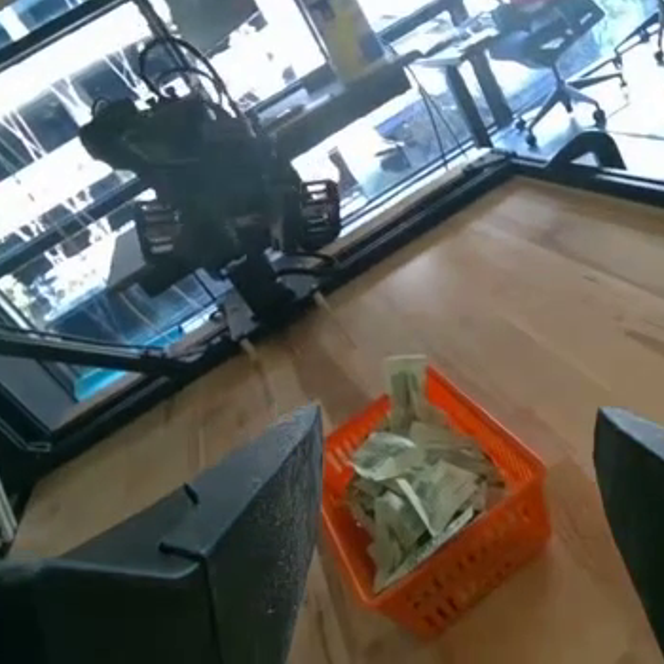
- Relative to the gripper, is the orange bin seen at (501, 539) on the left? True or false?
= false
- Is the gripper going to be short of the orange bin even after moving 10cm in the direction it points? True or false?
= true
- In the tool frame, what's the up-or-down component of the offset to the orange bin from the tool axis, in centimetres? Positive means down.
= 15.5
